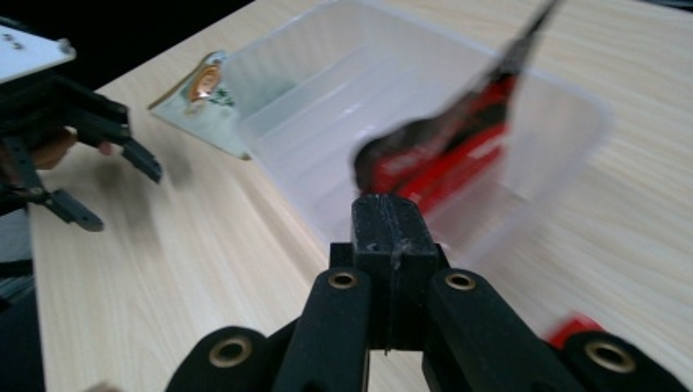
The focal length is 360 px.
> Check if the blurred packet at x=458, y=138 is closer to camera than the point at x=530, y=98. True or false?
true
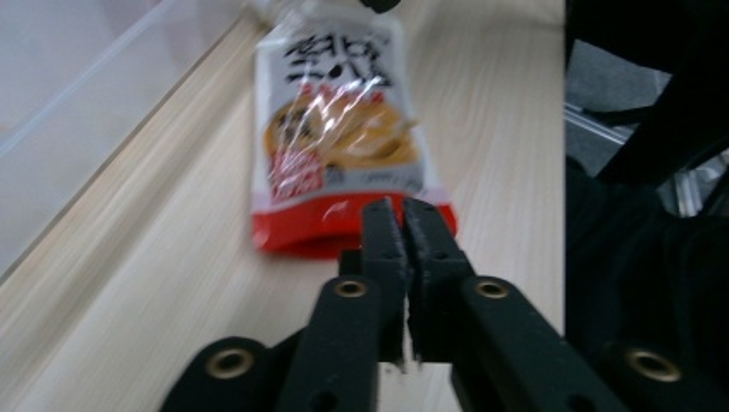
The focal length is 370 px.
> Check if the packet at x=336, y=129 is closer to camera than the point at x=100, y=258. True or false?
false
